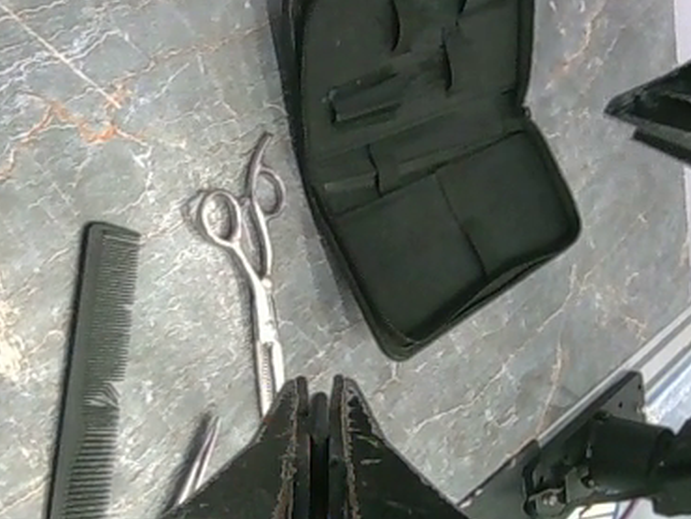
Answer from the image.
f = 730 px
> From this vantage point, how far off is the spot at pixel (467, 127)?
49.0 cm.
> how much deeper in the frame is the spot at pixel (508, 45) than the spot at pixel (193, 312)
15.3 cm.
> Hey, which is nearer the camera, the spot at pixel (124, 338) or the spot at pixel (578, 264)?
The spot at pixel (124, 338).
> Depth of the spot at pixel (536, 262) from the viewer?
50.3 cm.
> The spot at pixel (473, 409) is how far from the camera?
52.2 cm.
